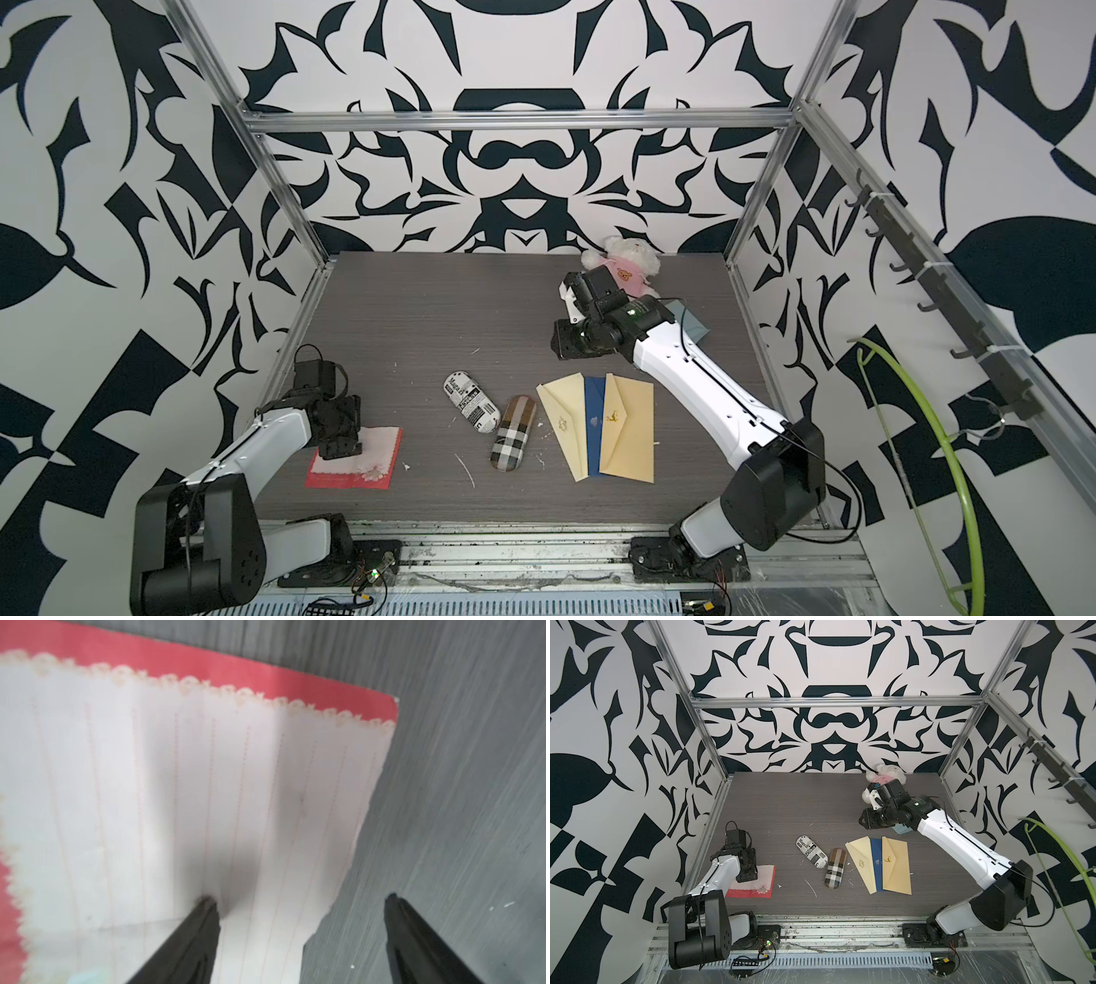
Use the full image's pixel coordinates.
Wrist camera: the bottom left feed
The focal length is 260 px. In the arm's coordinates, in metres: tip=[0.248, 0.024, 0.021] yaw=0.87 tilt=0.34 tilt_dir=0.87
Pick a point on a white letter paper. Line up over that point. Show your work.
White letter paper: at (161, 785)
Where the gripper would land: (293, 899)
Error right in the picture ≈ -0.035 m
Error up in the picture ≈ 0.054 m
Picture right, in the arm's axes = (cos(yaw), sin(yaw)) = (cos(0.87), sin(0.87)) = (0.645, 0.764)
Picture up, in the arm's axes = (-sin(yaw), cos(yaw)) = (-0.764, 0.645)
Move = error right · picture right + error up · picture up = -0.035 · (0.645, 0.764) + 0.054 · (-0.764, 0.645) = (-0.064, 0.008) m
New position = tip + move = (0.248, 0.024) + (-0.064, 0.008) = (0.184, 0.032) m
Distance to move = √((-0.064)² + 0.008²) = 0.064 m
Lined up already (within 0.02 m)? 0.064 ≥ 0.02, so no
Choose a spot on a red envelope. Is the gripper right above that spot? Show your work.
Red envelope: at (202, 661)
Where the gripper would land: (293, 899)
Error right in the picture ≈ -0.021 m
Error up in the picture ≈ 0.082 m
Picture right, in the arm's axes = (cos(yaw), sin(yaw)) = (cos(0.87), sin(0.87)) = (0.645, 0.764)
Picture up, in the arm's axes = (-sin(yaw), cos(yaw)) = (-0.764, 0.645)
Move = error right · picture right + error up · picture up = -0.021 · (0.645, 0.764) + 0.082 · (-0.764, 0.645) = (-0.076, 0.037) m
New position = tip + move = (0.248, 0.024) + (-0.076, 0.037) = (0.172, 0.061) m
Distance to move = √((-0.076)² + 0.037²) = 0.085 m
Lined up (within 0.02 m)? 0.085 ≥ 0.02, so no
